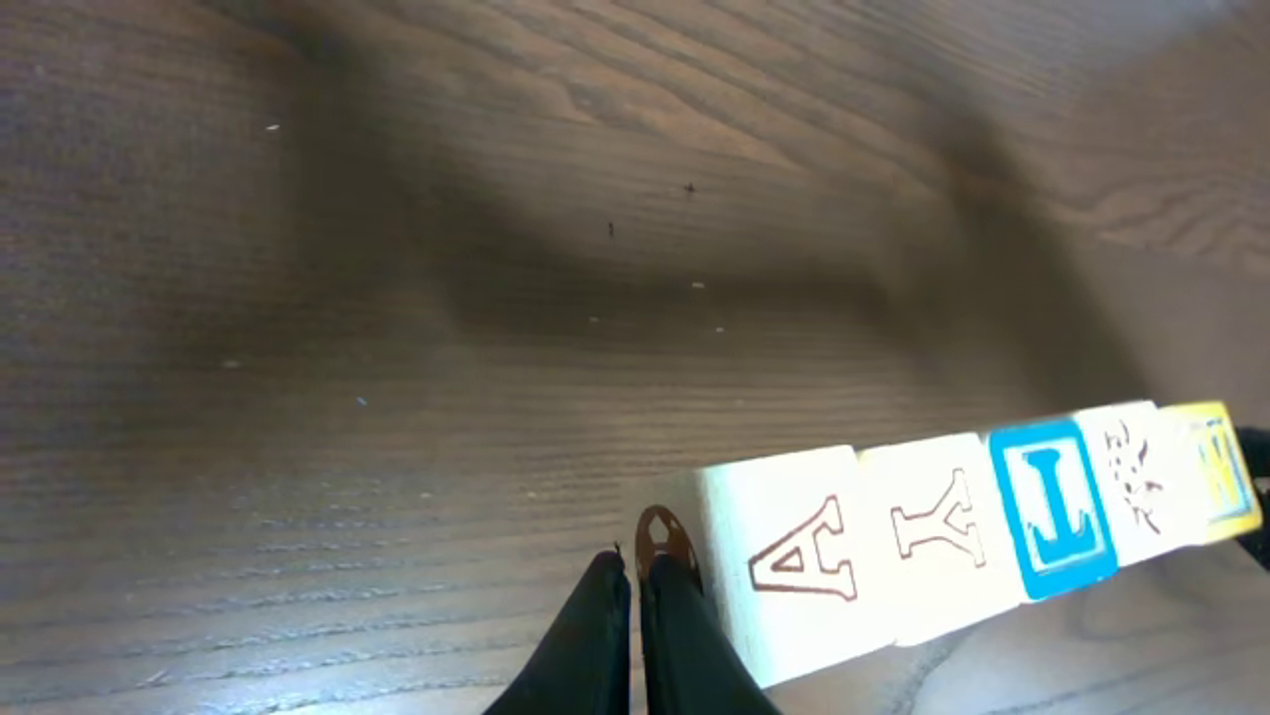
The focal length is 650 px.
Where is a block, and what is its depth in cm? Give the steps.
Location: (937, 513)
Edges: (920, 442), (961, 626)
Size in the image = √((961 − 920)² + (626 − 442)²) = 189 px
Real size ≈ 3.1 cm
Distance = focal length × real size ÷ size in the image = 650 × 3.1 ÷ 189 = 10.7 cm
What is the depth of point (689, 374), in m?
0.23
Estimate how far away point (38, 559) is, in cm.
13.7
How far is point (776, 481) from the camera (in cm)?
9.8
